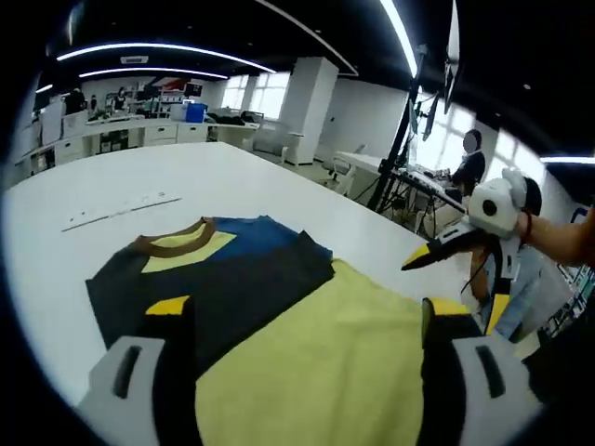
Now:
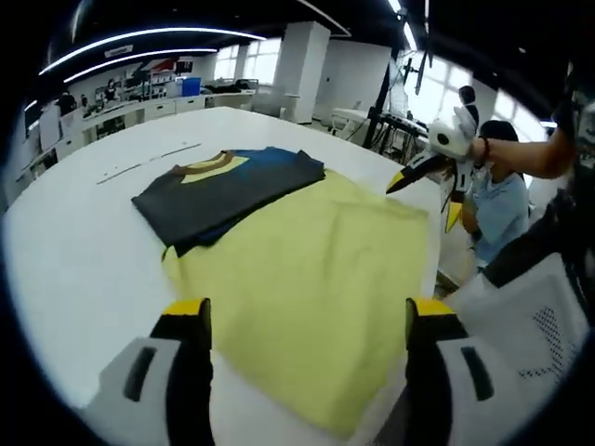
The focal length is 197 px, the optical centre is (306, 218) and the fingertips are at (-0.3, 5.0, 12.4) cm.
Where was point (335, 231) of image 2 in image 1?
[346, 377]
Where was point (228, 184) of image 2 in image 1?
[202, 286]
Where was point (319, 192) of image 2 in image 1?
[326, 301]
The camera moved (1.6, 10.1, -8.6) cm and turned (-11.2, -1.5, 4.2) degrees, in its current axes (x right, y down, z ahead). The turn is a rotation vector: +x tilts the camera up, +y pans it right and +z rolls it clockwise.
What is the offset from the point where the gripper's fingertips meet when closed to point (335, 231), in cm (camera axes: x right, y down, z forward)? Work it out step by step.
Match in image 1: (346, 377)
Lens distortion: too large to triangulate
Estimated depth ≈ 25.2 cm
Right of the camera = (x - centre x) × depth / focal length = (335 - 306) × 25.2 / 197 = 3.7 cm
Down from the camera = (y - centre y) × depth / focal length = (231 - 218) × 25.2 / 197 = 1.7 cm
From the fingertips = (right, down, depth) - fingertips = (3.7, 1.7, 25.2) - (-0.3, 5.0, 12.4) = (4.0, -3.3, 12.8) cm
Between the fingers? no
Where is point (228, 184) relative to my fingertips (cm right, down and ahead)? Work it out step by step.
Match in image 1: (202, 286)
Lens distortion: too large to triangulate
Estimated depth ≈ 29.0 cm
Right of the camera ≈ -12.4 cm
Down from the camera ≈ -5.3 cm
From the fingertips = (right, down, depth) - fingertips = (-12.4, -5.3, 29.0) - (-0.3, 5.0, 12.4) = (-12.1, -10.3, 16.6) cm
Between the fingers? no
